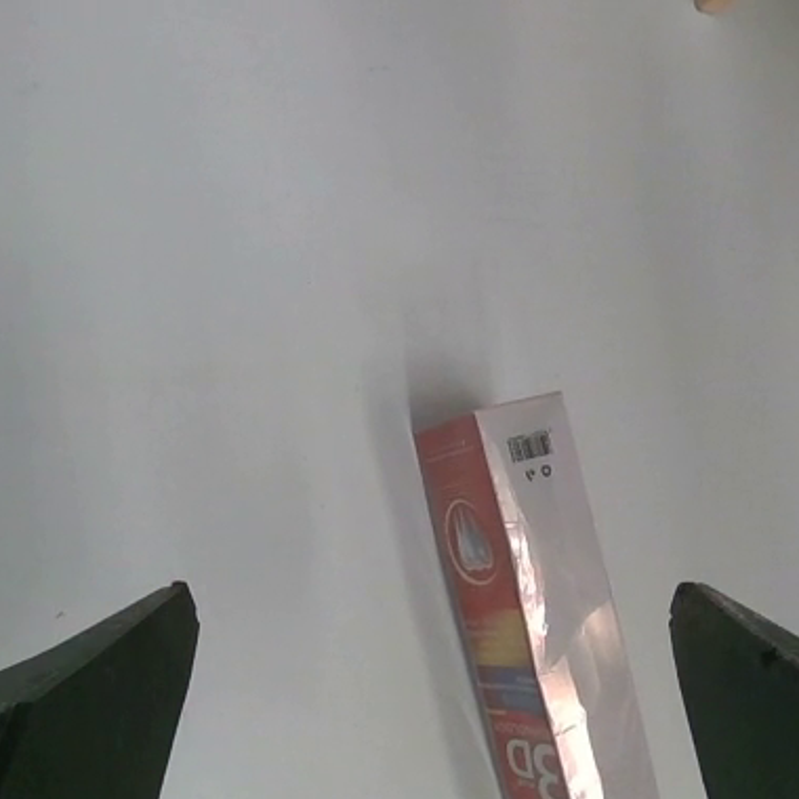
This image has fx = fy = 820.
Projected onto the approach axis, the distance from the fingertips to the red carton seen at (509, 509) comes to 0.110 m.
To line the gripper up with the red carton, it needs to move 0.028 m right.
